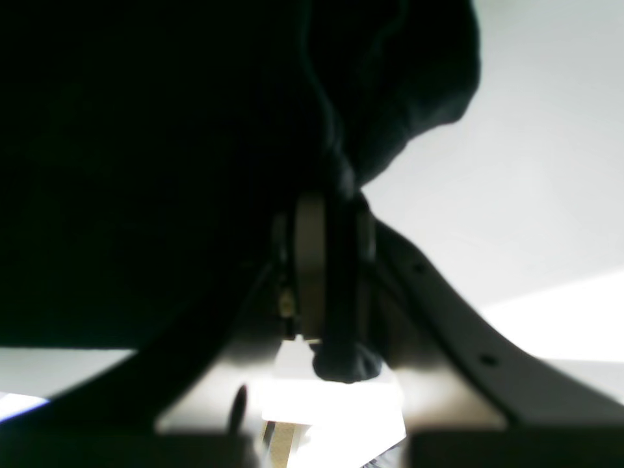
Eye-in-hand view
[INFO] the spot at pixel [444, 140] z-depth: 14.3 centimeters.
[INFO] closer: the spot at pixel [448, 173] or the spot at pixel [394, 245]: The spot at pixel [394, 245].
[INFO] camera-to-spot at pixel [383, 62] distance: 10.5 centimeters.
